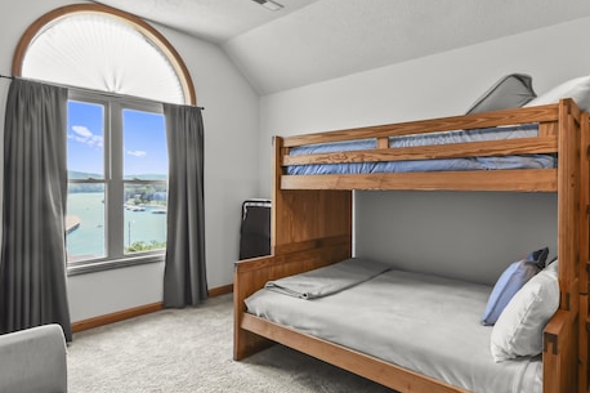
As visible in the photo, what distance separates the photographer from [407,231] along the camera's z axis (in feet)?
11.0

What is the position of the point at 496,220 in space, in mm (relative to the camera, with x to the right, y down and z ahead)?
(1547, 187, 2794)

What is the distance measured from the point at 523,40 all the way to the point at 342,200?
192 centimetres

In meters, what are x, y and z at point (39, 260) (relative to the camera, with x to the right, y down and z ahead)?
(-1.92, 0.48, 3.03)

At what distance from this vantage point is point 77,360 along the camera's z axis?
2825 mm

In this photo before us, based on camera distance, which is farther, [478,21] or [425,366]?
[478,21]

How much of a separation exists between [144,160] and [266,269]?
6.09 feet

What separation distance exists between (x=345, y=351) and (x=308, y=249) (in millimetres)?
1197

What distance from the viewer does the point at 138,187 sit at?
3.82 meters

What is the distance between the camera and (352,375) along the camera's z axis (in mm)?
2493

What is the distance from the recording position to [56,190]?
3.11 m

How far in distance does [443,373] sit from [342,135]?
1521 mm

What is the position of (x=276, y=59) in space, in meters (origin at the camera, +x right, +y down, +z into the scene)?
(-0.19, -1.46, 4.02)

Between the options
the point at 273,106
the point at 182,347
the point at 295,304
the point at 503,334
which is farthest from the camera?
the point at 273,106

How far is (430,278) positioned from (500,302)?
3.32 feet

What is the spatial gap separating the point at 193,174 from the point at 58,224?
1233 mm

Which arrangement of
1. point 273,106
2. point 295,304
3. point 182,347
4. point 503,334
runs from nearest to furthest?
1. point 503,334
2. point 295,304
3. point 182,347
4. point 273,106

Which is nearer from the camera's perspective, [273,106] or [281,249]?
[281,249]

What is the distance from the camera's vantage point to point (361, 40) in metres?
3.33

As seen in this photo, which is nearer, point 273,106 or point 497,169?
point 497,169

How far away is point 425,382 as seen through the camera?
69.7 inches

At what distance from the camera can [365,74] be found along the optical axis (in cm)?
366

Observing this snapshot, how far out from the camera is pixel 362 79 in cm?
368
